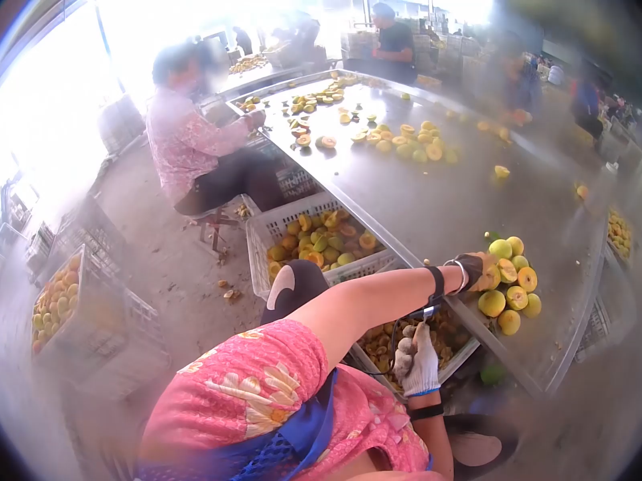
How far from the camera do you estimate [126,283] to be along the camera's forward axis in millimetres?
1070

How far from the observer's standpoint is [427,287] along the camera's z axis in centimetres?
38.0

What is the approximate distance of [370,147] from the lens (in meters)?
0.900

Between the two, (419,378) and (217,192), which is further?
(217,192)

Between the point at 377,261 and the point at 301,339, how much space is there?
582mm

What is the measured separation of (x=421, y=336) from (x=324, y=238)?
1.597 feet

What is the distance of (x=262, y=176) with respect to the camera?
1020mm

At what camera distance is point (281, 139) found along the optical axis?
1.084 metres

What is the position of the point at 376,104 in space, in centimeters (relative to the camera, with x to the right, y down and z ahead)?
(32.1, -79.1, 124.3)

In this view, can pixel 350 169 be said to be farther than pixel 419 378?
Yes

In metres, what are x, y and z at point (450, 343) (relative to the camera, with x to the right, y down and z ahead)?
(0.420, 0.339, 0.671)

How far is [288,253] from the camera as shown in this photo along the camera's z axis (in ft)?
3.265

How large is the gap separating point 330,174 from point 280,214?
273 mm

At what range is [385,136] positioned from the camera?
0.913 meters

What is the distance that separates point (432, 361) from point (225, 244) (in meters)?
1.081

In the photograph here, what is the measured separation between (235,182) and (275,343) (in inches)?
34.22

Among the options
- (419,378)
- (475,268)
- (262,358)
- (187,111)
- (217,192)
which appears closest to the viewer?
(262,358)

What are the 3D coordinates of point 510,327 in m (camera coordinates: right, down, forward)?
(0.408, 0.190, 0.387)

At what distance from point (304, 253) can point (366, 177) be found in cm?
33.6

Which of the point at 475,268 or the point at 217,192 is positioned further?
the point at 217,192

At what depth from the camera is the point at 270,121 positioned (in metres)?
1.188

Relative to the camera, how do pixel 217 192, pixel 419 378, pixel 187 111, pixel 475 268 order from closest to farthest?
pixel 419 378
pixel 475 268
pixel 187 111
pixel 217 192

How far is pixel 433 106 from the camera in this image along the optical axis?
49.04 inches
